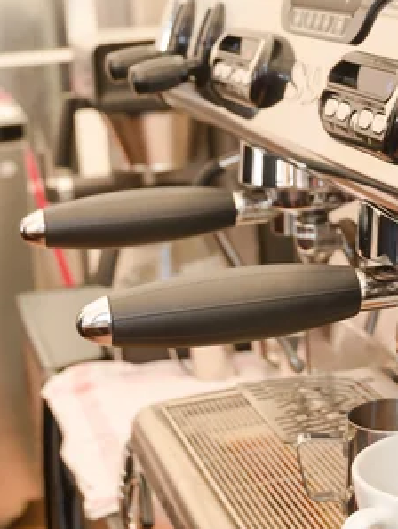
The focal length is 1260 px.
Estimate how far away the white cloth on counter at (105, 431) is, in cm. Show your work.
Endpoints: (48, 380), (245, 379)
Actual size ≈ 21.9 cm
Size in pixels = √((245 - 48)² + (380 - 379)²) = 197 px
Distance = focal length × actual size / size in pixels = 1260 × 21.9 / 197 = 140.1 cm
